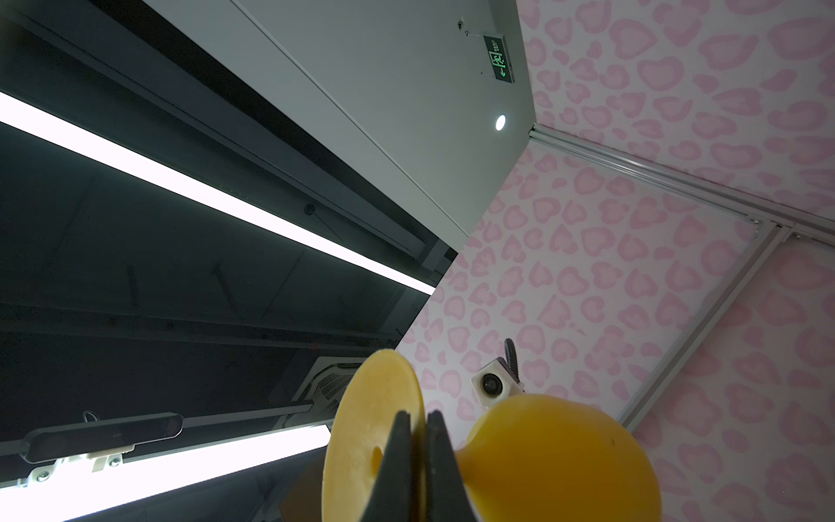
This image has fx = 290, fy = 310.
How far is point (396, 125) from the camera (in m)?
1.85
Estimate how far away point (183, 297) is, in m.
2.24
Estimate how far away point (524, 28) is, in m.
0.61
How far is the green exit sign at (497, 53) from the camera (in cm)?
174.0
